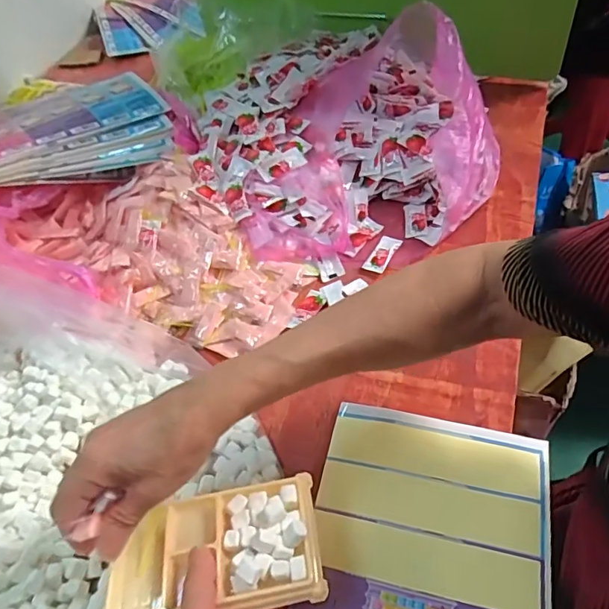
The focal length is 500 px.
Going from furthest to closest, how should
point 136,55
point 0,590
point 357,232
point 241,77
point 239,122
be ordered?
point 136,55 > point 241,77 > point 239,122 > point 357,232 > point 0,590

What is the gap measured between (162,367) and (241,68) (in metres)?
0.472

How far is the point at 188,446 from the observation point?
0.296 m

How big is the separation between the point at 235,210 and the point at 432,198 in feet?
0.766

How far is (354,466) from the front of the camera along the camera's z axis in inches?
15.98

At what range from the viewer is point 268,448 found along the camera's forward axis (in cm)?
42.9

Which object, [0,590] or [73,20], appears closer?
[0,590]

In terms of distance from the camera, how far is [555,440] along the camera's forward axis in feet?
3.299

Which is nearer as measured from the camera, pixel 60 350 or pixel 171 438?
pixel 171 438

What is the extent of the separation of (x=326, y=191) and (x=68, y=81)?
66.1cm

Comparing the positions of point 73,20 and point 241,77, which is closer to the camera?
point 241,77

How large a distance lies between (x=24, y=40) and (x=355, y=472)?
3.278ft

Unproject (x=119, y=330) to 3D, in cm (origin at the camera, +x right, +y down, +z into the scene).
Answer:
(-18.6, 2.6, 51.6)

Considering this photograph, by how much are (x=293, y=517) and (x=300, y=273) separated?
27.6 cm

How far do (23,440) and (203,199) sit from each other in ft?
0.998

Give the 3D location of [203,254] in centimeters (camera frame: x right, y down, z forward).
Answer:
(-11.0, -5.6, 55.7)

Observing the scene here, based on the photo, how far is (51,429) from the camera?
0.456 metres

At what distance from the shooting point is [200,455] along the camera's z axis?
11.80 inches

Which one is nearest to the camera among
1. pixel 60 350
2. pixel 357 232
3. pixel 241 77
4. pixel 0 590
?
pixel 0 590

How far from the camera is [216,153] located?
628 mm

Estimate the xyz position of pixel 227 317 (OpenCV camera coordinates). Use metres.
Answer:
(-0.080, 0.013, 0.530)

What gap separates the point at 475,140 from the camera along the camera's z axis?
0.552m

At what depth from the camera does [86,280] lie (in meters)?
0.538
